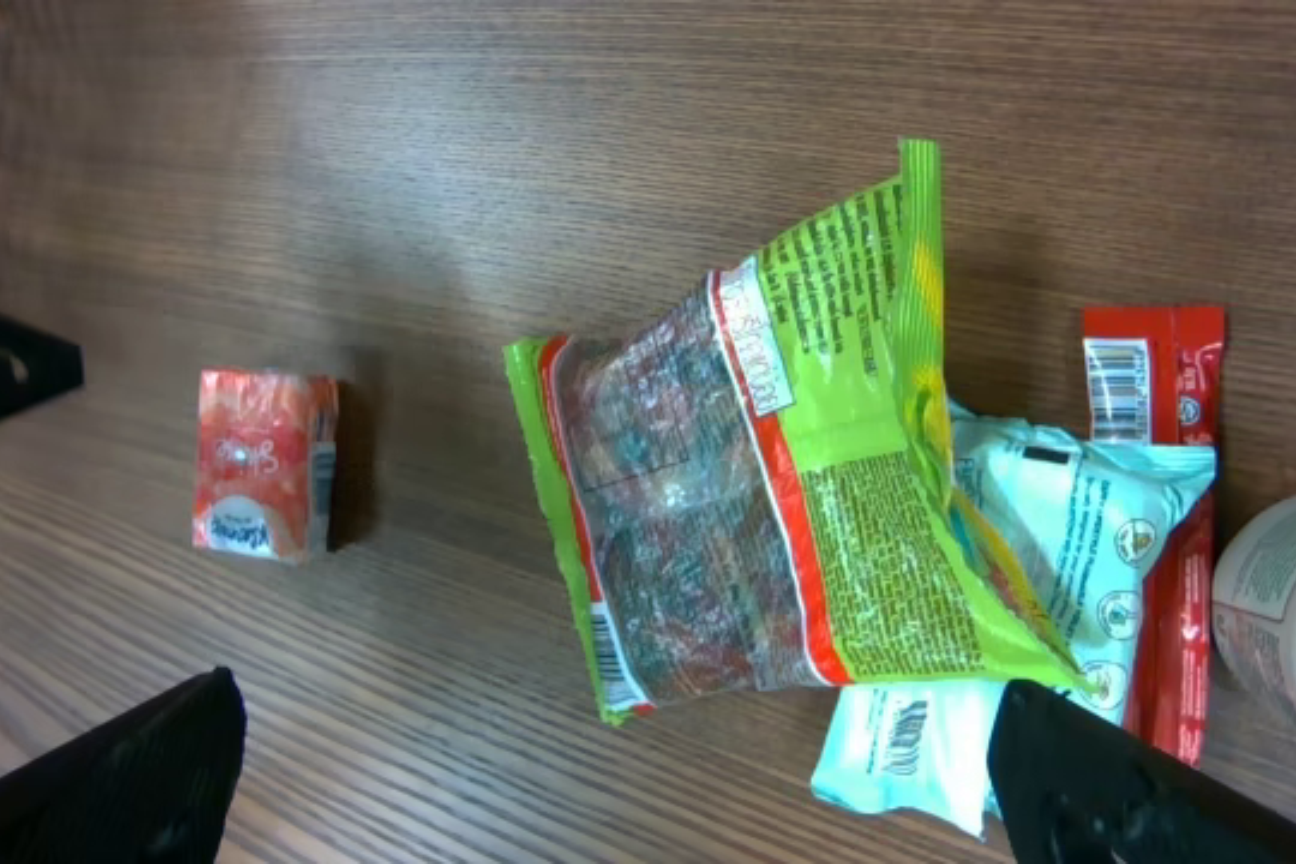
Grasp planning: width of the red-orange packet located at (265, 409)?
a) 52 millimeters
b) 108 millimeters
a
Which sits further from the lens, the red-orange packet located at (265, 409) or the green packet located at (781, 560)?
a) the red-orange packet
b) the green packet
a
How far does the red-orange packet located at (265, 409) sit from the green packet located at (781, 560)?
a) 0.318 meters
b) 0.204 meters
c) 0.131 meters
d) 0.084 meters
b
